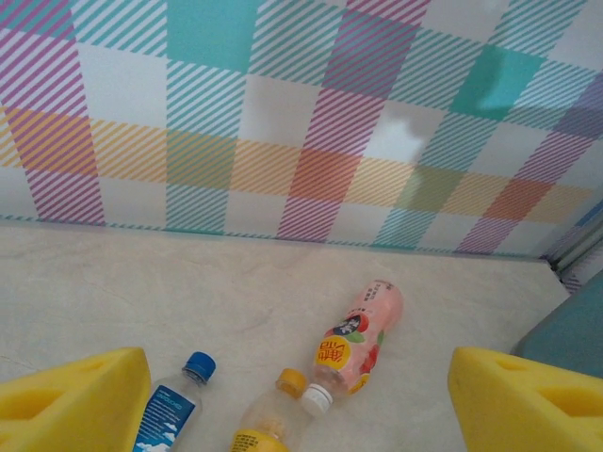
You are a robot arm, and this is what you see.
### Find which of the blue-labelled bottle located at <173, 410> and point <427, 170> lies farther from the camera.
Point <427, 170>

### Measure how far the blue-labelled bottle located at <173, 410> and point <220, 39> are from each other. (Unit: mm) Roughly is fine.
About 373mm

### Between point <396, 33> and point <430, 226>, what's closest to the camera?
Point <396, 33>

